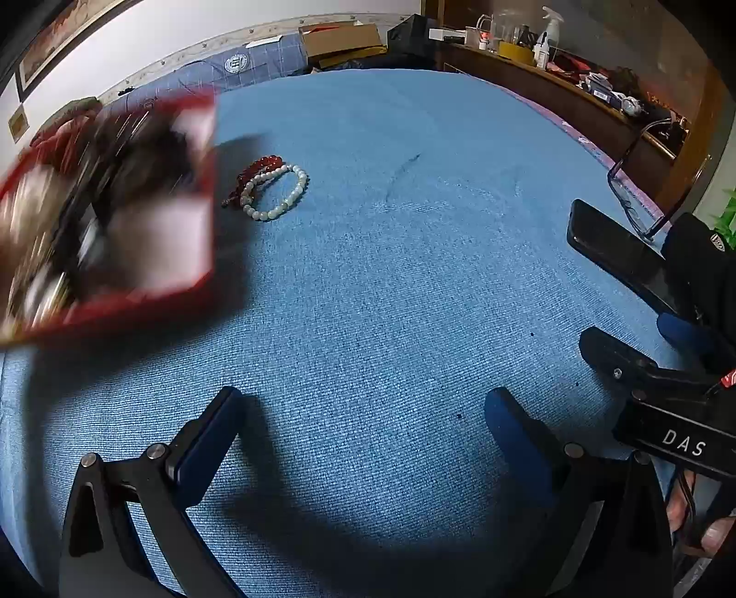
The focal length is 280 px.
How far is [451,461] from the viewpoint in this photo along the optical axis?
0.097m

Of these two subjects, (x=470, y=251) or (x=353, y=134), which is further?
(x=353, y=134)

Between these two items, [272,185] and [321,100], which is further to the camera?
[321,100]

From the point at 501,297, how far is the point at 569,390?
62 mm

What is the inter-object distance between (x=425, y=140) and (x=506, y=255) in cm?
16.2

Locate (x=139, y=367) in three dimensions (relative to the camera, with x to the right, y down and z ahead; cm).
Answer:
(-12.5, 3.3, 11.7)

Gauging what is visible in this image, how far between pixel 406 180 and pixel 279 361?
0.159m

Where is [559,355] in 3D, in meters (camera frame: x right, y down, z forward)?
(0.100, 0.024, 0.119)

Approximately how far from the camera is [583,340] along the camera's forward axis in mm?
118

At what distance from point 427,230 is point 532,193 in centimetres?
11.9

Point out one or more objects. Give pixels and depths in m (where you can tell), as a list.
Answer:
- blurred red box (110, 207)
- blue bed cover (391, 285): 0.144 m

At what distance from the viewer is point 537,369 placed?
0.116 m

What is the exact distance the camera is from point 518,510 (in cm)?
8.2

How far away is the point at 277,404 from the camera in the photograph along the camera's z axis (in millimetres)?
112

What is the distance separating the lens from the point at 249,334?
0.130 meters

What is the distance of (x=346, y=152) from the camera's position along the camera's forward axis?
225 millimetres

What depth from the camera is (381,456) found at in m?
0.100

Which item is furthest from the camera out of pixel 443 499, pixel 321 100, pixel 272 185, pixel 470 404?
pixel 321 100
